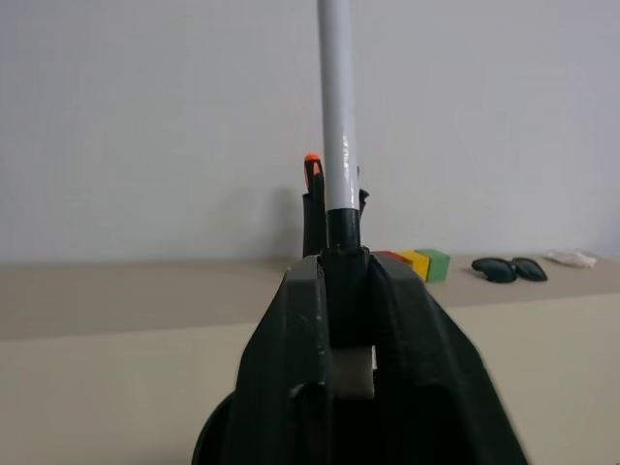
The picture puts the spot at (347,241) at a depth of 0.092 meters.
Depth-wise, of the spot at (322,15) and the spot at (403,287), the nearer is the spot at (403,287).
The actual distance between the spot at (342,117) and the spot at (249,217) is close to 0.469 meters.
